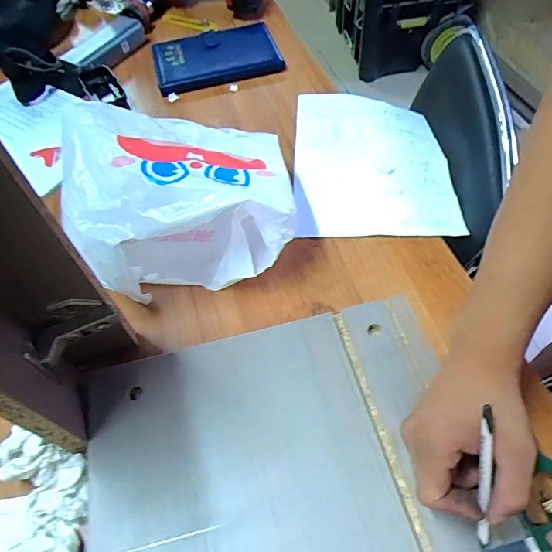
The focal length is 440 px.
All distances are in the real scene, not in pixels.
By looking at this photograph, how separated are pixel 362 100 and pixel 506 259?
0.437 metres

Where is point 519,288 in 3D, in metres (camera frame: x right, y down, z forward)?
(0.178, 0.009, 0.319)

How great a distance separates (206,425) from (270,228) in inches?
7.68

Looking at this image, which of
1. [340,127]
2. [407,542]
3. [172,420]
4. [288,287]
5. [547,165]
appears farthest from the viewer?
[340,127]

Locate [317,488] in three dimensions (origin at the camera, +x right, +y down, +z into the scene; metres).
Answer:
(0.034, 0.175, 0.360)

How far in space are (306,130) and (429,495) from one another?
493 millimetres

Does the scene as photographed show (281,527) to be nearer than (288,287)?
Yes

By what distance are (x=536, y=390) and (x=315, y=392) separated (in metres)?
0.204

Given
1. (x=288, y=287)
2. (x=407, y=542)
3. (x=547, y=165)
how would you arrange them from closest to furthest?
(x=547, y=165), (x=407, y=542), (x=288, y=287)

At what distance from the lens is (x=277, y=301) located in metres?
0.483

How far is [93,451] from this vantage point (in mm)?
391

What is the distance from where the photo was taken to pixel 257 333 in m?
0.439

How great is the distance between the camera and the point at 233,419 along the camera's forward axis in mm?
390

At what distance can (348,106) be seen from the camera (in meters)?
0.663

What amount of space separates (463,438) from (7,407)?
317mm

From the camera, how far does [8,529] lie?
369 mm

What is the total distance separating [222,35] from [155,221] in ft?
1.722

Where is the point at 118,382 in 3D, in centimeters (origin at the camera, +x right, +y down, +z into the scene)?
(-15.4, 10.4, 42.7)

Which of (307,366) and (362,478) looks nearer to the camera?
(362,478)

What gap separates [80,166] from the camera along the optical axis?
0.421m

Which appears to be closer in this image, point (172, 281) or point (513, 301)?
point (513, 301)

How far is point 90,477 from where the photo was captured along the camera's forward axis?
1.246ft

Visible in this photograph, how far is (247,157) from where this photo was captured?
0.489m
